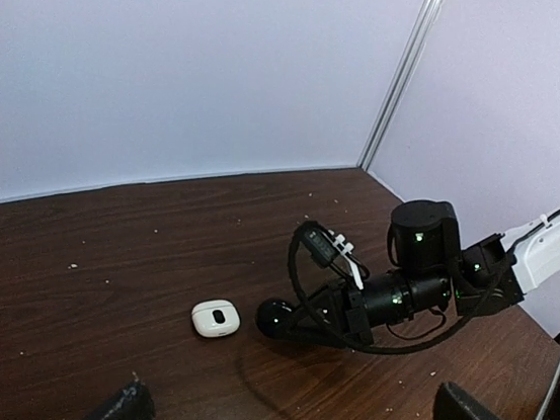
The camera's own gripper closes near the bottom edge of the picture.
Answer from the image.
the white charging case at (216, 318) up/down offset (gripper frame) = 6.2 inches down
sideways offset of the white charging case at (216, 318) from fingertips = 3.4 inches to the left
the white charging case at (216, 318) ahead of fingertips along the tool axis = 9.2 inches
